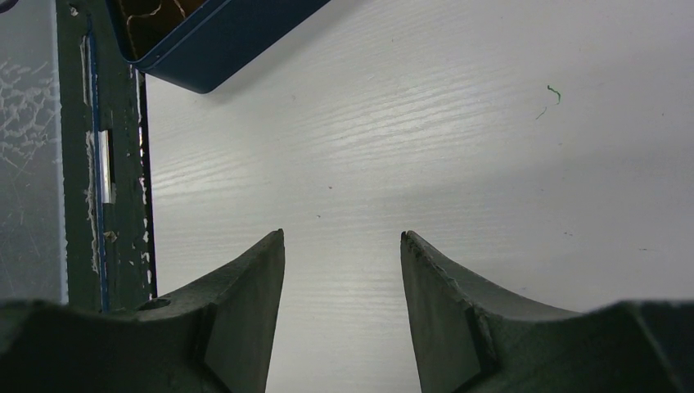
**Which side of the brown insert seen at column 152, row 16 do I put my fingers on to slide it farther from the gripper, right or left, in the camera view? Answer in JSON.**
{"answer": "right"}

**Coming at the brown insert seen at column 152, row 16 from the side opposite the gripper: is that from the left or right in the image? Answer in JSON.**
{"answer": "left"}

